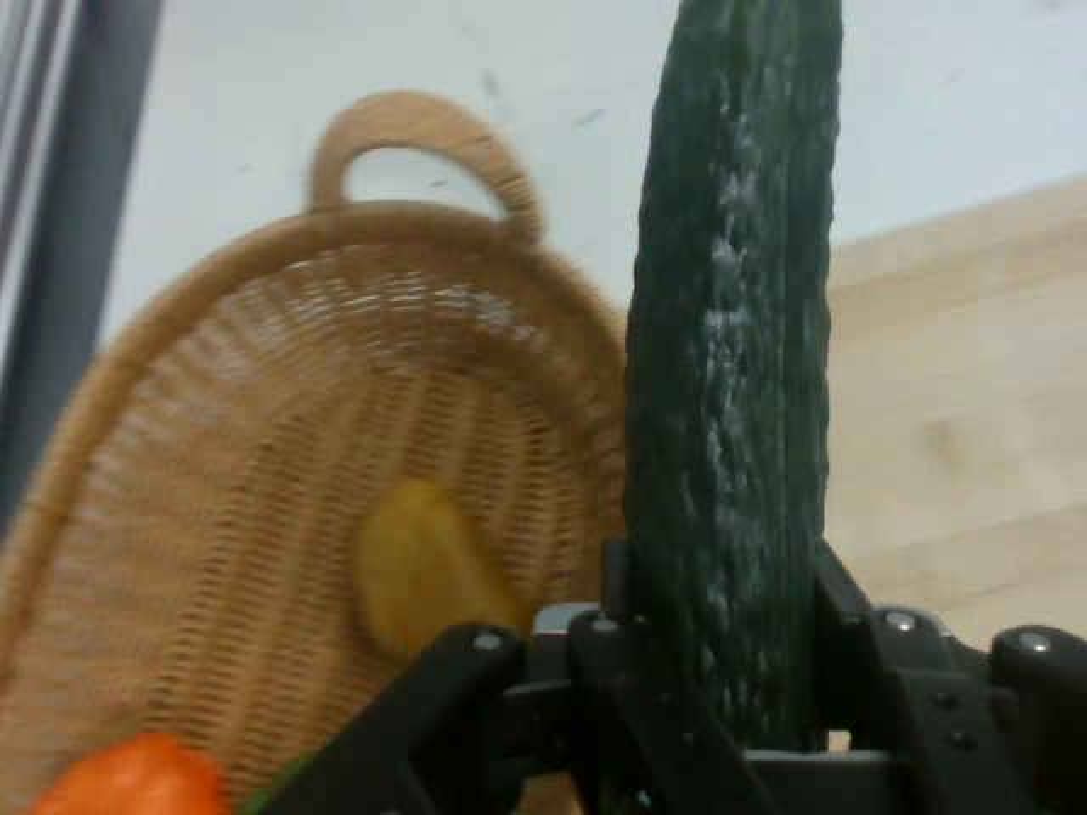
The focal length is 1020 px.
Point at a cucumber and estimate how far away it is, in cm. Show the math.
Location: (734, 391)
Endpoints: (630, 369), (826, 375)
Size in pixels = √((826 − 630)² + (375 − 369)²) = 196 px
Physical size ≈ 3.0 cm
Depth = focal length × physical size / size in pixels = 1020 × 3.0 / 196 = 15.6 cm
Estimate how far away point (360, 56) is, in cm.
57.5
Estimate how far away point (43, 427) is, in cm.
76.3
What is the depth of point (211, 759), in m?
0.434
